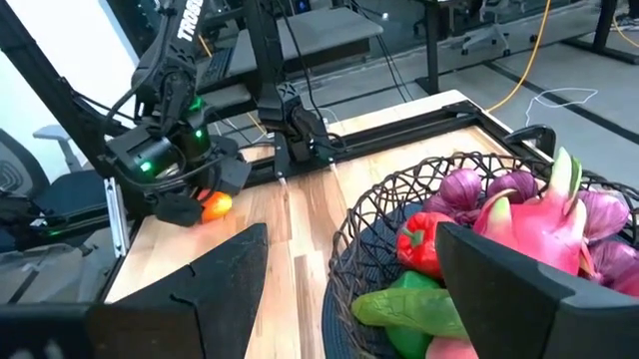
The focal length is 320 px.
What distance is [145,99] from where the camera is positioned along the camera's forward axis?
1.358 feet

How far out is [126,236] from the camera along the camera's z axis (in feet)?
2.032

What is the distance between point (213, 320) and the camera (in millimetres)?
65

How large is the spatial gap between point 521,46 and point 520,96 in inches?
40.91

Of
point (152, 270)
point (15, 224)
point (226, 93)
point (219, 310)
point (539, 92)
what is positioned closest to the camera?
point (219, 310)

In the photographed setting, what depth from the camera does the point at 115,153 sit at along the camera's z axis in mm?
374

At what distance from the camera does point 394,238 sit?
1.514ft

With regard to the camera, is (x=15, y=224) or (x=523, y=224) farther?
(x=15, y=224)

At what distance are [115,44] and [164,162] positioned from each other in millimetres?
3343

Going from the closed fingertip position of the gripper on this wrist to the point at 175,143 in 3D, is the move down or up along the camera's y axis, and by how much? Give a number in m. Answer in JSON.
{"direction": "up", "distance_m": 0.066}

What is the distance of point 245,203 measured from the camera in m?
0.636

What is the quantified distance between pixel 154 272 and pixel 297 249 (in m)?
0.250

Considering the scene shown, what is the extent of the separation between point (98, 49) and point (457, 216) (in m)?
3.396

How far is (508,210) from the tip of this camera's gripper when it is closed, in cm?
22.3

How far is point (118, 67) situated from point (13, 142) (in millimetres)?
1670

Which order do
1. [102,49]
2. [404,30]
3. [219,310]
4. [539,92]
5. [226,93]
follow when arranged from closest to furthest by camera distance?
[219,310] < [226,93] < [539,92] < [102,49] < [404,30]

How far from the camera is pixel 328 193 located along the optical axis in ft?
1.972

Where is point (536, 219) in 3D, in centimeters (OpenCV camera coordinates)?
(17.9, 3.5, 27.3)

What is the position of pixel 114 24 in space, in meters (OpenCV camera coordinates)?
(-1.973, -1.445, 2.985)

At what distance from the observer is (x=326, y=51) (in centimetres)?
93.1

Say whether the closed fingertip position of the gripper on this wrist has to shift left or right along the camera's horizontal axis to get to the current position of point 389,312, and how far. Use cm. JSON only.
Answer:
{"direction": "right", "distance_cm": 4.4}

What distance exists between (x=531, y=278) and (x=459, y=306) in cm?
3.0

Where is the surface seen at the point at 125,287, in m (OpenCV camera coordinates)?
(-0.328, 0.178, 0.525)

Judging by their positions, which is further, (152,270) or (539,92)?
(539,92)

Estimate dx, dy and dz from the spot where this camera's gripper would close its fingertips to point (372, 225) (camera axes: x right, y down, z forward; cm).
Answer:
(6.1, 5.2, 38.3)

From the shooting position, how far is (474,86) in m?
2.676

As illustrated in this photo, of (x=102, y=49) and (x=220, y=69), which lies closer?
(x=220, y=69)
